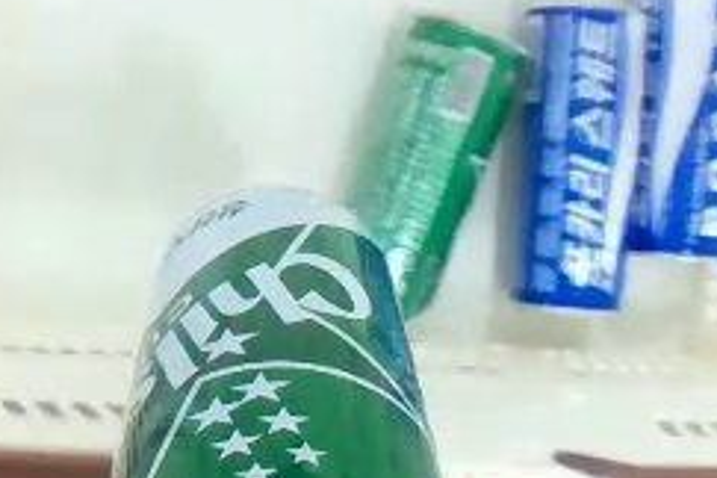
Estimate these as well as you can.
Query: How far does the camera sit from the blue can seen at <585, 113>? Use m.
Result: It's about 0.422 metres away.
